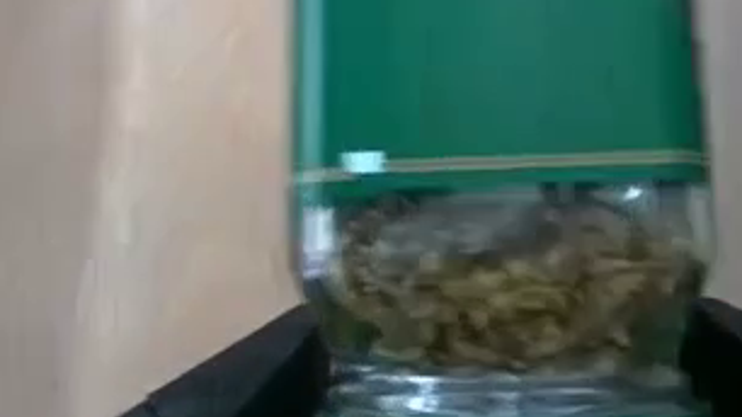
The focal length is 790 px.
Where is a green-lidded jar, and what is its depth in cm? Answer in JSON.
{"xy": [503, 200], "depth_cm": 8.2}
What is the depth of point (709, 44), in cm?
11.6
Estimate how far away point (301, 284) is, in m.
0.09
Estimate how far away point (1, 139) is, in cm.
12.6
